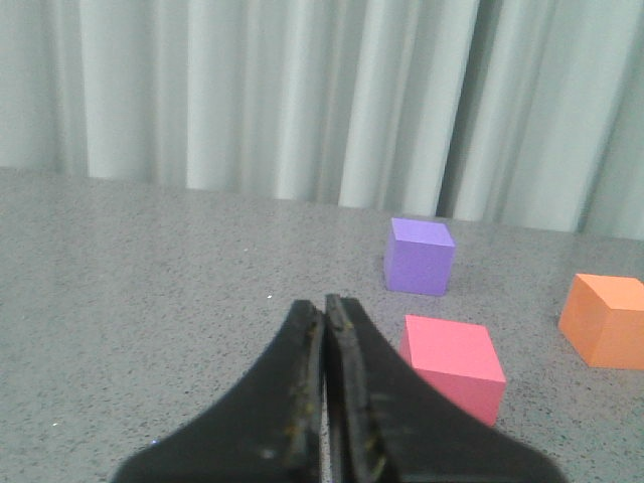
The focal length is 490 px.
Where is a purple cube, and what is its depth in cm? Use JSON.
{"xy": [421, 247], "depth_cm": 49.8}
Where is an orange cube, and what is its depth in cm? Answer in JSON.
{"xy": [602, 316], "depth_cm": 42.3}
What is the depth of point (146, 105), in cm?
72.0
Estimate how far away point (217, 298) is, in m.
0.469
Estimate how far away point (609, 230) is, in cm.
77.3
